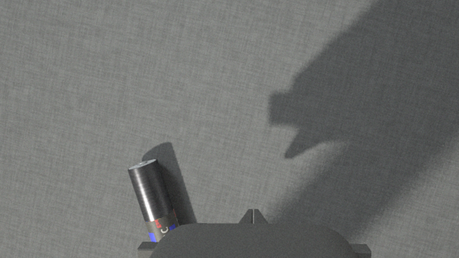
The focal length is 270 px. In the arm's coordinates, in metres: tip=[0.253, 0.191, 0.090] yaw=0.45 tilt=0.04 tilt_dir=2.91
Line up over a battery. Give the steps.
Battery: pixel (153, 198)
Going straight down, the gripper lands at: (255, 189)
Gap right in the image ~ -0.069 m
Gap up in the image ~ 0.000 m
Image right, in the arm's axes = (cos(yaw), sin(yaw)) = (cos(0.45), sin(0.45)) = (0.900, 0.435)
Image up, in the arm's axes = (-sin(yaw), cos(yaw)) = (-0.435, 0.900)
Move = gap right * image right + gap up * image up = -0.069 * (0.900, 0.435) + 0.000 * (-0.435, 0.900) = (-0.062, -0.030) m
Target = tip + move = (0.253, 0.191) + (-0.062, -0.030) = (0.191, 0.161) m
Length of the move = sqrt((-0.062)**2 + (-0.030)**2) = 0.069 m
Lined up to begin with (within 0.02 m)? 0.069 >= 0.02, so no
